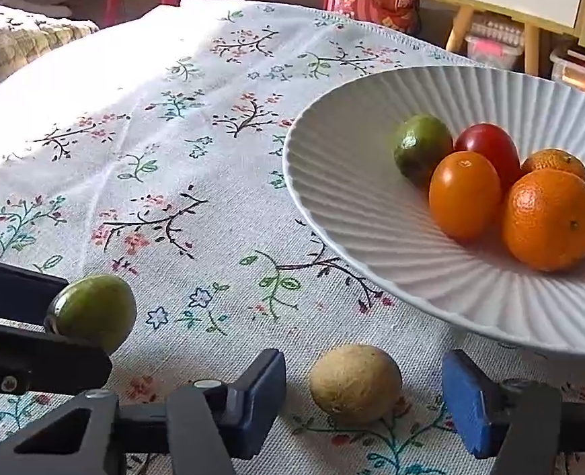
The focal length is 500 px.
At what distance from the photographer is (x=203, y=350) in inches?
6.74

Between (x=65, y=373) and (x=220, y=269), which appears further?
(x=220, y=269)

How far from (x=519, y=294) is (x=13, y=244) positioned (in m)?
0.220

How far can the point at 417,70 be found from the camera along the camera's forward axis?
261 mm

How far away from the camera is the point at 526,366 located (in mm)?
158

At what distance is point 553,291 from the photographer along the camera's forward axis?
6.60 inches

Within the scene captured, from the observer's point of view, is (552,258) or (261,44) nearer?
(552,258)

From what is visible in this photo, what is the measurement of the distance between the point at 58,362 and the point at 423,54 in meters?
0.339

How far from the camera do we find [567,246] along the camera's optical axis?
0.167 metres

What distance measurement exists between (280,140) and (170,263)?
0.354 feet

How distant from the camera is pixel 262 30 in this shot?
1.260ft

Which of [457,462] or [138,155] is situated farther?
[138,155]

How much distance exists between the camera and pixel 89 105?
0.311m

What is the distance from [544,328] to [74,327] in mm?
143

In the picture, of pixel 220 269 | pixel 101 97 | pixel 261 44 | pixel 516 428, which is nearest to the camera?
pixel 516 428

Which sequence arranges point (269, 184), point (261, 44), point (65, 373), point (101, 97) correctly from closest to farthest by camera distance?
point (65, 373)
point (269, 184)
point (101, 97)
point (261, 44)

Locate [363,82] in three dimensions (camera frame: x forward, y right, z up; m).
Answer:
(0.247, 0.035, 0.080)

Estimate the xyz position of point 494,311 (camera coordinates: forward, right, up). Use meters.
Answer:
(0.141, 0.060, -0.022)

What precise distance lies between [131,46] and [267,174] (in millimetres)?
225

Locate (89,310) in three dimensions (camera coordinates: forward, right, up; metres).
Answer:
(0.148, -0.065, -0.022)

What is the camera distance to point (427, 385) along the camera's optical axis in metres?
0.154

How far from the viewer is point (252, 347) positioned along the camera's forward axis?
0.172 metres

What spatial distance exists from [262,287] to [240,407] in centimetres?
9.7
